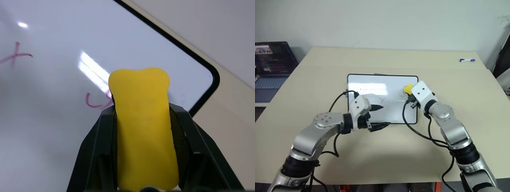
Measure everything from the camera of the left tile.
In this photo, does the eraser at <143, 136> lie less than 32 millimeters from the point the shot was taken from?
No
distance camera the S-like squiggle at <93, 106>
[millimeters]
130 millimeters
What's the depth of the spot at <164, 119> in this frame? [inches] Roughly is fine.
3 inches
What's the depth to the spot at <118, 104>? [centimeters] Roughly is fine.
9 centimeters
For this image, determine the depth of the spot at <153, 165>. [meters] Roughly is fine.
0.07 meters
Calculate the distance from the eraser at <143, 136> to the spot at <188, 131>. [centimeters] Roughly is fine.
2 centimeters
